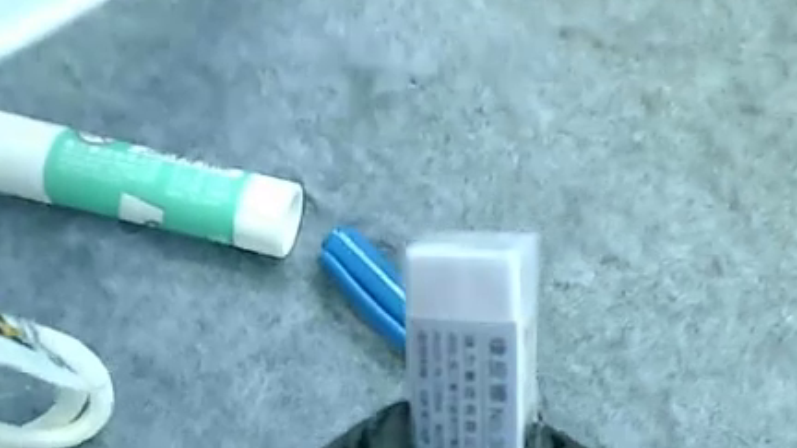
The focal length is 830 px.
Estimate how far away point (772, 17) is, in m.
0.256
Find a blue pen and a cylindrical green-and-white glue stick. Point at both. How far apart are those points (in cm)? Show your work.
Blue pen: at (366, 284), depth ≈ 21.3 cm
Cylindrical green-and-white glue stick: at (126, 179), depth ≈ 20.2 cm
Difference in the image plane ≈ 6.1 cm
Depth difference = 21.3 − 20.2 = 1.1 cm
Straight-line distance = √(difference in the image plane² + depth difference²) = √(6.1² + 1.1²) = 6.2 cm
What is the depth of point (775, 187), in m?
0.245
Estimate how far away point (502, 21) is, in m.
0.243
